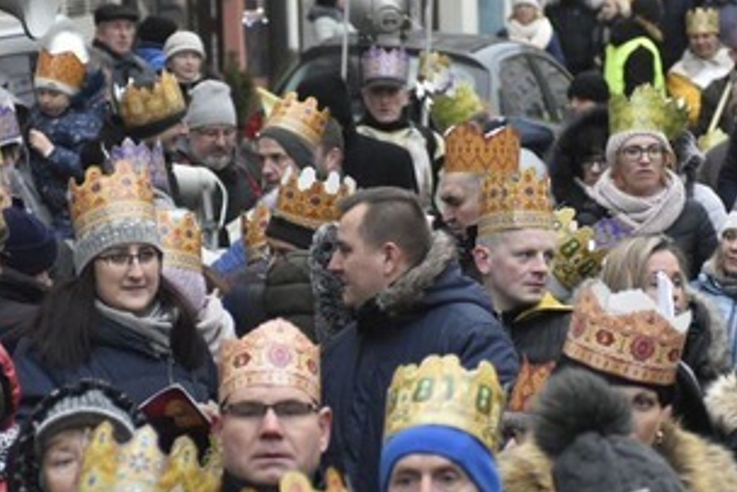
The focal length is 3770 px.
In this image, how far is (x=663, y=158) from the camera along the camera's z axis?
12.6 metres

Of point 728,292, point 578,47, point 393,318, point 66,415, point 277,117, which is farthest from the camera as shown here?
point 578,47

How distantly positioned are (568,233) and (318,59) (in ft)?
31.8

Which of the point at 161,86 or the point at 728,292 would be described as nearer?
the point at 728,292

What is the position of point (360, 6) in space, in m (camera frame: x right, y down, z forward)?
(-0.04, -1.22, 19.22)

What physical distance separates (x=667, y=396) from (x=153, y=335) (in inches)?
56.7

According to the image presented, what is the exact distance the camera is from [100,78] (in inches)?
629

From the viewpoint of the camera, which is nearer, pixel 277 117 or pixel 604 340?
pixel 604 340

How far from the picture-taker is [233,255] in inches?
487

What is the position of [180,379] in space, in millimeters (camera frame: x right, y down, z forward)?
(-468, 332, 9394)

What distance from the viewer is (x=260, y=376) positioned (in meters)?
7.66

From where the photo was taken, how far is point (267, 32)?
3035 cm

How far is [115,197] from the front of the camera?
9.61 meters

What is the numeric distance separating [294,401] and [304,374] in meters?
0.16

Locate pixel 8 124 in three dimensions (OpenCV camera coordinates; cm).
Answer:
(-132, -44, 1383)

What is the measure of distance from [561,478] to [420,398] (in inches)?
20.0

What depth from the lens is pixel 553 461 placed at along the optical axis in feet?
23.7

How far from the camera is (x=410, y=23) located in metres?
20.3

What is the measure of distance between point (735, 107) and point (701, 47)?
359cm

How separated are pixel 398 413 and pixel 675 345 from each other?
3.79ft

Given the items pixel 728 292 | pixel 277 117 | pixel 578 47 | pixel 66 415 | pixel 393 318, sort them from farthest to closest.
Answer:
pixel 578 47 > pixel 277 117 > pixel 728 292 > pixel 393 318 > pixel 66 415

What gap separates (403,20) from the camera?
63.5 ft

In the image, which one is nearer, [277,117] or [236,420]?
[236,420]
